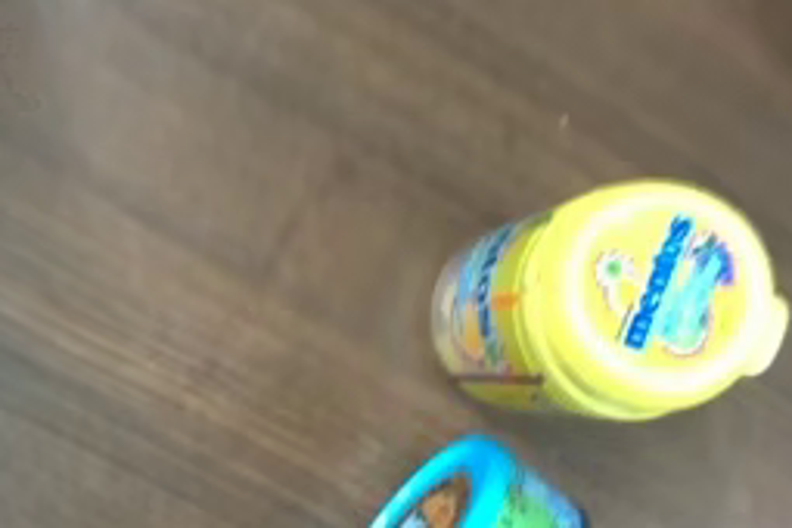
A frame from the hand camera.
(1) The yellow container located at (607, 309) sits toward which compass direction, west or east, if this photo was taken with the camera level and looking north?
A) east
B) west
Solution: A
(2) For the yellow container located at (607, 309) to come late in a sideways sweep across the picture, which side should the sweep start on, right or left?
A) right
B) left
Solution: B
